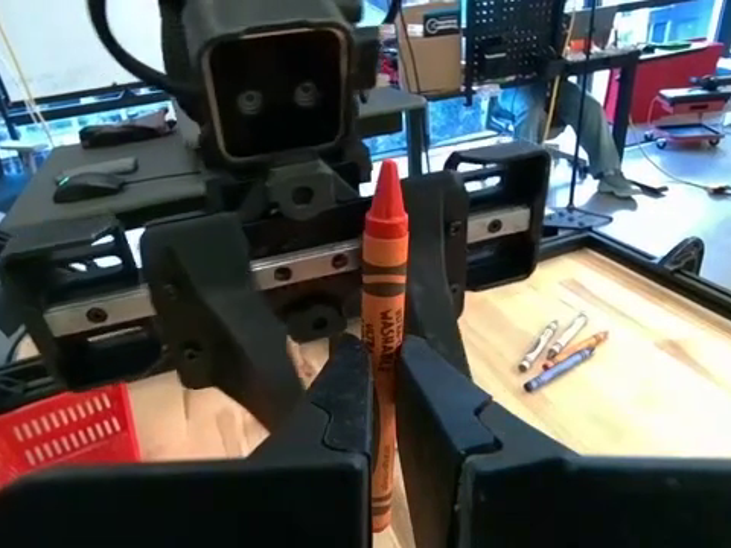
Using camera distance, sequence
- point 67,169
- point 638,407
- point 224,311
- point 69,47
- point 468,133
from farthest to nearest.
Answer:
point 468,133 > point 69,47 > point 67,169 > point 638,407 > point 224,311

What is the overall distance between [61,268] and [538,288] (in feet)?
1.76

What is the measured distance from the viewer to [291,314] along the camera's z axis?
0.18 meters

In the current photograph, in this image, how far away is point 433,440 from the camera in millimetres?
70

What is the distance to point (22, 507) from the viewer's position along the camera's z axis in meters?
0.03

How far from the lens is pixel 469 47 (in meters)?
2.10

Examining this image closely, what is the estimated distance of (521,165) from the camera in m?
0.18

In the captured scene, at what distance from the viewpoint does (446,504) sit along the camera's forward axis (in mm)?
65

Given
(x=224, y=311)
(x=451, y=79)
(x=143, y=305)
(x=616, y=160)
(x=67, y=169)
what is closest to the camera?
(x=224, y=311)

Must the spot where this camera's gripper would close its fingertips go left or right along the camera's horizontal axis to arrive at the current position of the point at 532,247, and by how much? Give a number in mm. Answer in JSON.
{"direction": "right", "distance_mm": 59}

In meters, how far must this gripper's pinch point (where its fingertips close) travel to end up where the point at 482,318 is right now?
0.46

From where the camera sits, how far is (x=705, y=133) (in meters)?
3.46

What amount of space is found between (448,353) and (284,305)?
77 millimetres

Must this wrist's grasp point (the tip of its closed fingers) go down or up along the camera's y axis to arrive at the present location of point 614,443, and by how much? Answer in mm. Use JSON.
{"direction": "down", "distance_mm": 115}

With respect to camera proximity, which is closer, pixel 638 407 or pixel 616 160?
pixel 638 407

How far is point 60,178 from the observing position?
98.1 cm

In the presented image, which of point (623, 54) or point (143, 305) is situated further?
point (623, 54)

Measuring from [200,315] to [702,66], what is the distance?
4.50 metres

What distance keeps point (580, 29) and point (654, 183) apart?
1.07 m

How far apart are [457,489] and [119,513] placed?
0.133ft

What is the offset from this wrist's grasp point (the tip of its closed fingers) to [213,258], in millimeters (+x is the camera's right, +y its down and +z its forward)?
(-49, -23, 28)

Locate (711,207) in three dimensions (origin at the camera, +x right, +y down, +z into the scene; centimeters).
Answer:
(186.7, -35.7, 271.7)

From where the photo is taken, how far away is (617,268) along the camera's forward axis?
2.027 ft

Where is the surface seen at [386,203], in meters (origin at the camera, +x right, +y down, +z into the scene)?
(0.004, -0.013, 0.090)

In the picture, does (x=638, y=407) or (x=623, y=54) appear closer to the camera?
(x=638, y=407)

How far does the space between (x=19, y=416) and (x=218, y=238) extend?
383 millimetres

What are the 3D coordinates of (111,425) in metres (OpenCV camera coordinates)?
(-0.229, 0.137, 0.434)
